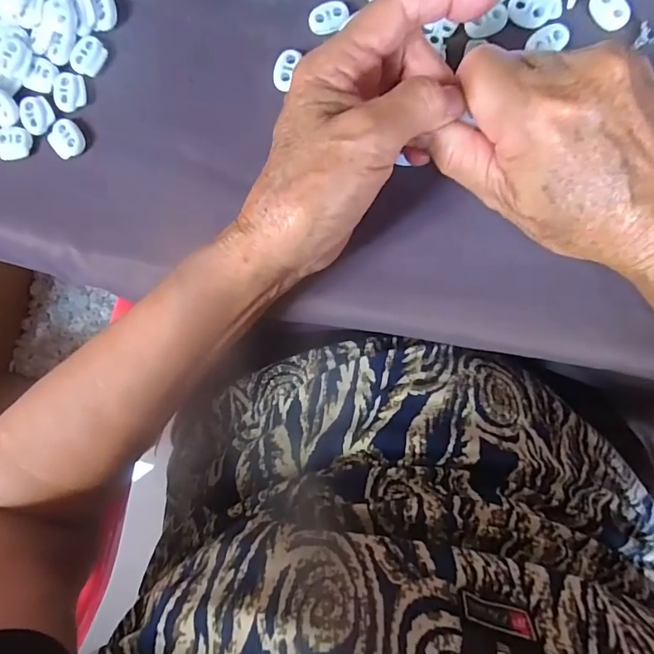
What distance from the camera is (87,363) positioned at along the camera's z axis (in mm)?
224

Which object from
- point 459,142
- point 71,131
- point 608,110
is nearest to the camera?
point 608,110

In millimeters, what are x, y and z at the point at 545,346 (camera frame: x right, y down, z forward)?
(124, 12, 283)

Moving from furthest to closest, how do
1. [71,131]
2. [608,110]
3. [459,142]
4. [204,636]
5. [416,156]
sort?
[71,131] > [416,156] > [459,142] > [608,110] > [204,636]

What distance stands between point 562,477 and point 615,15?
24.4 centimetres

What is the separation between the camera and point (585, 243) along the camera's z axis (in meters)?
0.22

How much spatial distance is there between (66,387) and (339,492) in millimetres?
146

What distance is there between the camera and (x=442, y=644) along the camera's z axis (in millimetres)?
163

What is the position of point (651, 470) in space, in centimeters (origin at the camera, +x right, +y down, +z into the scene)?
(23.2, 10.4, 36.0)

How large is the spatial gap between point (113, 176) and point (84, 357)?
11.4cm

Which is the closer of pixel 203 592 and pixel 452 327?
pixel 203 592

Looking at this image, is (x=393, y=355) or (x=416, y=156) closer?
(x=416, y=156)

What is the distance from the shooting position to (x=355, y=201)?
0.639 feet

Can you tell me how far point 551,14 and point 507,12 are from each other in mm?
23

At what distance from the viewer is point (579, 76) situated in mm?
184

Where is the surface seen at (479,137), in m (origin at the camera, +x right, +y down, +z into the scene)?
(0.064, -0.081, 0.209)

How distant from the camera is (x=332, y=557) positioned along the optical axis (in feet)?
0.61

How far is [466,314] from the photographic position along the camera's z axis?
11.01 inches

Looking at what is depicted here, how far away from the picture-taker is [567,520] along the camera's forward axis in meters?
0.25

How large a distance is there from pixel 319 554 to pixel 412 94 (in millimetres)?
185

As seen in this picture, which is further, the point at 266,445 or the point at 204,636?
the point at 266,445

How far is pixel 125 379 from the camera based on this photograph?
8.76 inches

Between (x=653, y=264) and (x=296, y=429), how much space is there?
7.31 inches
